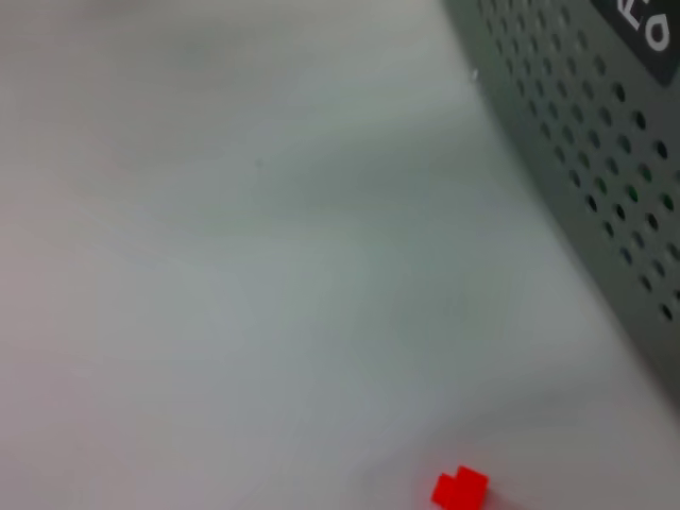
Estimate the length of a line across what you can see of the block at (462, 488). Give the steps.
Actual size ≈ 1.6 cm
Endpoints: (434, 488), (487, 488)
Apparent size = 487 - 434 = 53 px
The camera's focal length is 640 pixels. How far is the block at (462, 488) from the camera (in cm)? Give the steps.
Depth = focal length * actual size / apparent size = 640 * 1.6 / 53 = 19.3 cm
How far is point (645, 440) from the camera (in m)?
0.217
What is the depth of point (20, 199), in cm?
27.1
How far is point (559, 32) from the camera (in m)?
0.193
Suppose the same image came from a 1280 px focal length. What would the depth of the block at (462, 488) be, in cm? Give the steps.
Depth = focal length * actual size / apparent size = 1280 * 1.6 / 53 = 38.6 cm
